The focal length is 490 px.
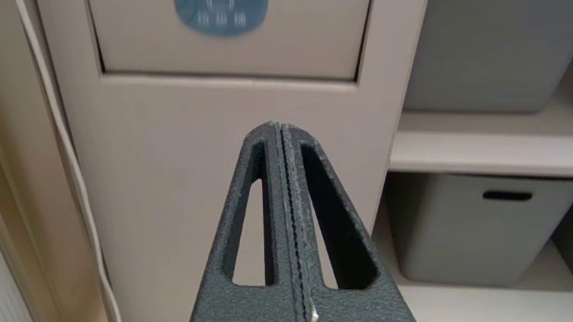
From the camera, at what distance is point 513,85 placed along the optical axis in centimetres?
71.8

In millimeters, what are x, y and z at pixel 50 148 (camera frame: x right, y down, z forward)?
(-266, -14, 525)

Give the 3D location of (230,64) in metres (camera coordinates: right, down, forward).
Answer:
(-0.065, -0.111, 0.551)

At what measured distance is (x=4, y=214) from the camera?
52.3 cm

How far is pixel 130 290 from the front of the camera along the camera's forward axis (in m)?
0.784

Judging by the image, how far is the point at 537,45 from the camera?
0.675 metres

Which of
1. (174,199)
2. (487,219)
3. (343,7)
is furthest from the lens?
(487,219)

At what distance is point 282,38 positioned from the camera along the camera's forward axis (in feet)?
1.748

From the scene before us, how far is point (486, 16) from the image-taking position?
2.099 feet

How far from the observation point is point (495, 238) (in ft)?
2.976

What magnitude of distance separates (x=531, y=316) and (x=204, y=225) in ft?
2.220

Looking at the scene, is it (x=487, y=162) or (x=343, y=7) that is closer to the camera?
(x=343, y=7)

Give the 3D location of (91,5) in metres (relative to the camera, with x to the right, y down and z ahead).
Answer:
(-0.201, -0.161, 0.483)

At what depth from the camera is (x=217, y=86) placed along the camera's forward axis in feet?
1.800

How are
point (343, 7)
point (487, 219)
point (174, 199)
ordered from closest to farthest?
point (343, 7) → point (174, 199) → point (487, 219)

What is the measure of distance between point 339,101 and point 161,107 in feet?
0.680

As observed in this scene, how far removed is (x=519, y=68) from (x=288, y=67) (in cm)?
34.7

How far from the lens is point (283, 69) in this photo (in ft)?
1.832

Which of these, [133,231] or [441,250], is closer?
[133,231]

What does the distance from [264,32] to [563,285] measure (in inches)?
33.59

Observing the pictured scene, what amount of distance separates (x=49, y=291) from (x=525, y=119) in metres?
0.735

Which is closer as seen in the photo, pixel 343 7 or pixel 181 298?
pixel 343 7

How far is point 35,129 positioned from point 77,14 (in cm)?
13.4
